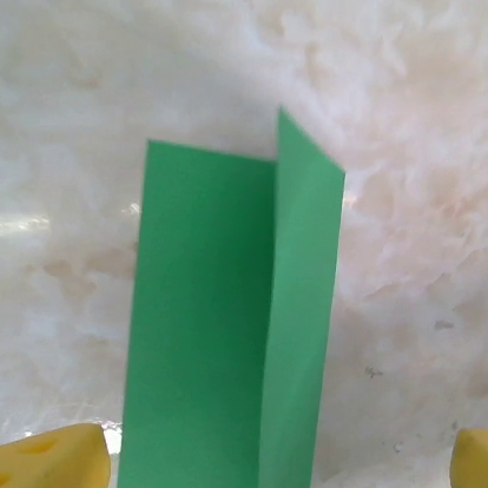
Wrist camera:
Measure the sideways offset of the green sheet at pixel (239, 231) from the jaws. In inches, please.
0.8 to the left
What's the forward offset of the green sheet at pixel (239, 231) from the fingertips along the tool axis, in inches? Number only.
5.4
